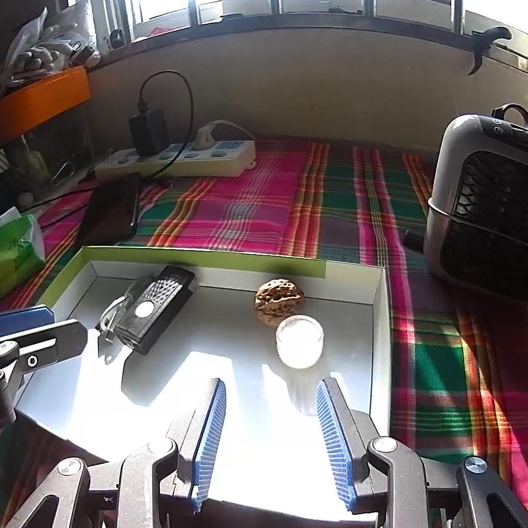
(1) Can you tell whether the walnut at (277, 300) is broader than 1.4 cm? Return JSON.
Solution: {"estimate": true}
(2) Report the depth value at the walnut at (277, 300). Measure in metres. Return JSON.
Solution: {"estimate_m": 0.187}
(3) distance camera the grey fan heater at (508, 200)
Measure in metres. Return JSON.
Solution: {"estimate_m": 0.147}
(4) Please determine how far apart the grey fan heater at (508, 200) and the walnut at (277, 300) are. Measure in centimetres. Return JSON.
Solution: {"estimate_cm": 16.7}
